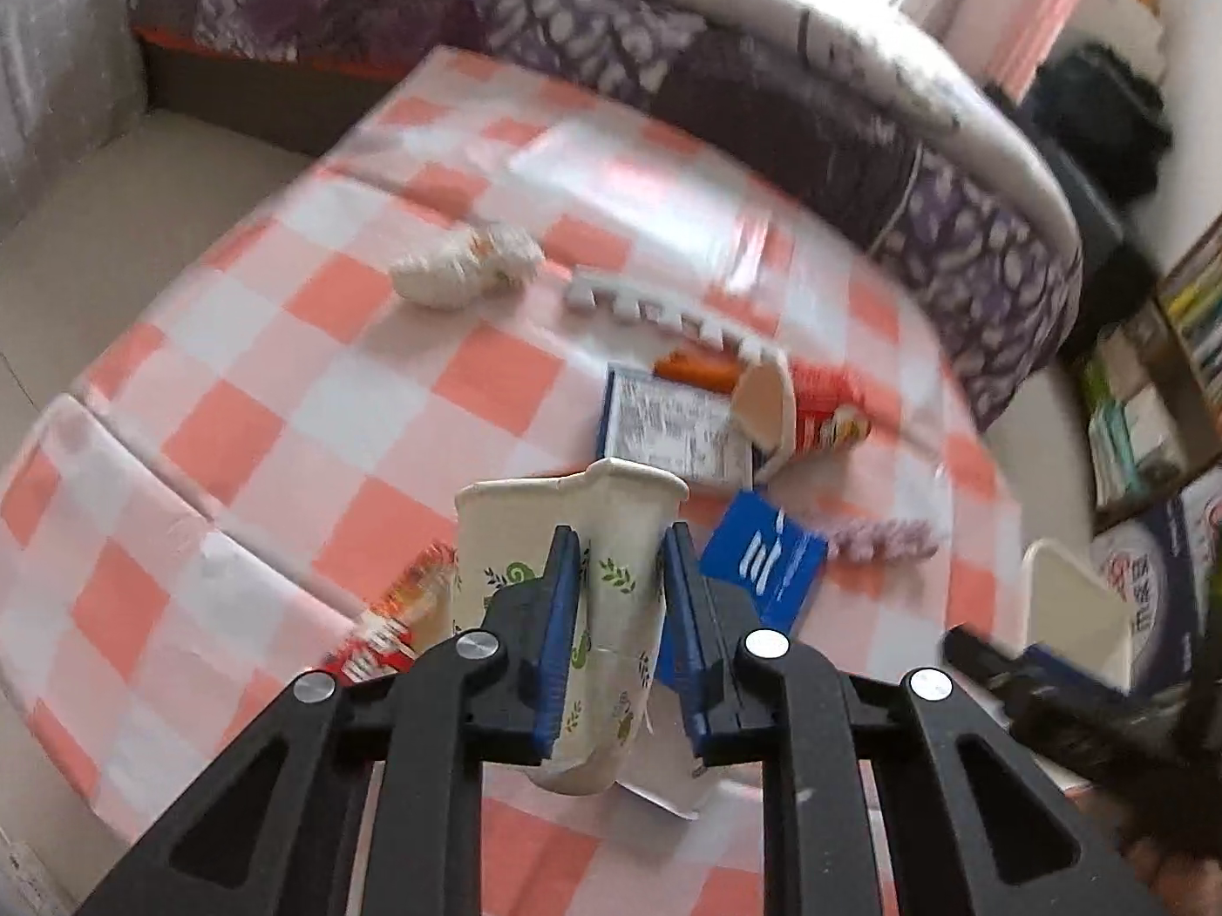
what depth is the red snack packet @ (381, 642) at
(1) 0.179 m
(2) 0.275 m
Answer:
1
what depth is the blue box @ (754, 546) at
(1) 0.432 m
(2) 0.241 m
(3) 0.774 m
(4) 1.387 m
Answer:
2
